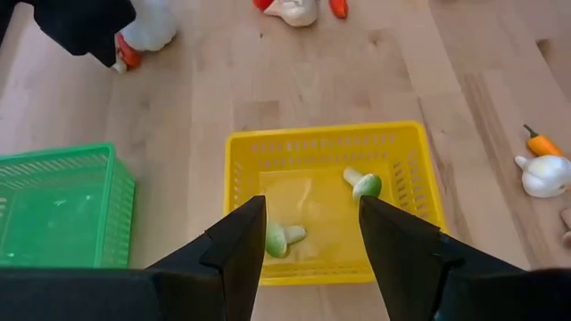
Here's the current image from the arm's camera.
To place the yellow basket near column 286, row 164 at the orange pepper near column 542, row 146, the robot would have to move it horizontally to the right in the image.
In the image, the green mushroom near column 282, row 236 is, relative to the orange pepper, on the left.
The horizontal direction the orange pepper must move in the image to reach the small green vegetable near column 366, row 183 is left.
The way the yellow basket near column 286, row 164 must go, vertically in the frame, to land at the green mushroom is down.
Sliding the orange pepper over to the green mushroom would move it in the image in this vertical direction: down.
